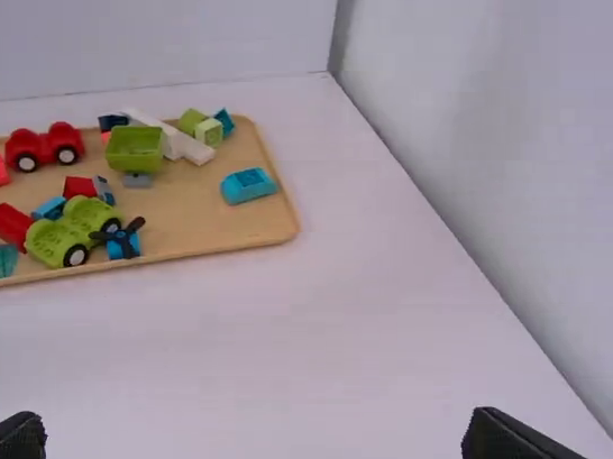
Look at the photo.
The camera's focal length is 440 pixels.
<question>Planning a pinch grasp on the green bin-shaped block at x=135, y=147: how wide is it?</question>
<answer>Just about 70mm.</answer>
<question>The green bin-shaped block at x=135, y=147 and the red car at x=30, y=149: distance?</question>
<answer>129mm</answer>
